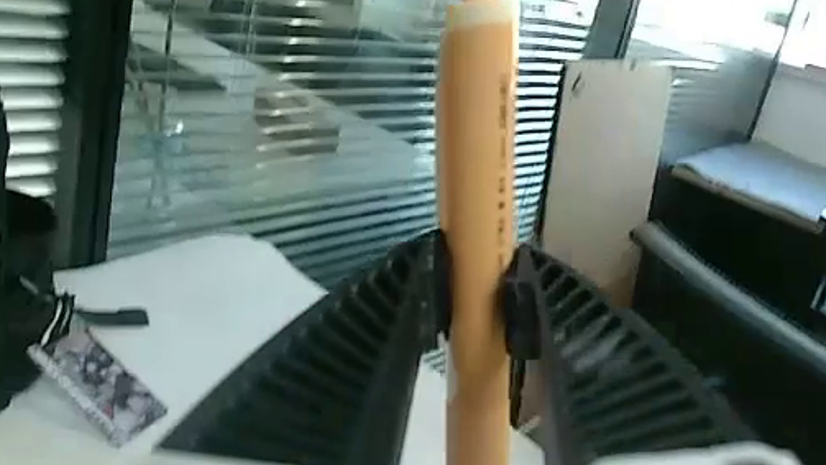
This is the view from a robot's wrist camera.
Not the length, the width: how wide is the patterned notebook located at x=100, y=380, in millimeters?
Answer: I'd say 47 millimeters.
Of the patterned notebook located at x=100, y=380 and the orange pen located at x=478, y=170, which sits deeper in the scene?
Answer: That's the patterned notebook.
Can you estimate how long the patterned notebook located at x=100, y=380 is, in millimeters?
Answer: I'd guess 102 millimeters.
